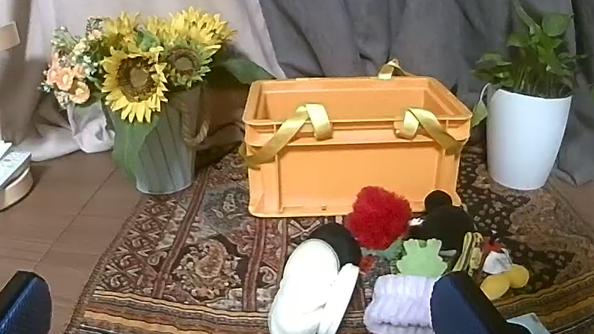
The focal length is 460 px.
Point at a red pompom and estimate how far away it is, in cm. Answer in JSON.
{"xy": [380, 215], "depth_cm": 49.9}
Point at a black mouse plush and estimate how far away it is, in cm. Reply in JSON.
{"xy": [443, 219], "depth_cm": 49.7}
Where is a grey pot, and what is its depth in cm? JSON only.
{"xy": [156, 114], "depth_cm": 58.1}
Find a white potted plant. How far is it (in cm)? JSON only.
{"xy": [526, 114], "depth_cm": 56.8}
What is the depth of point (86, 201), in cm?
70.3
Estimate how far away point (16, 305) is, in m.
0.090
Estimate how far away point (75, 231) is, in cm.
62.4
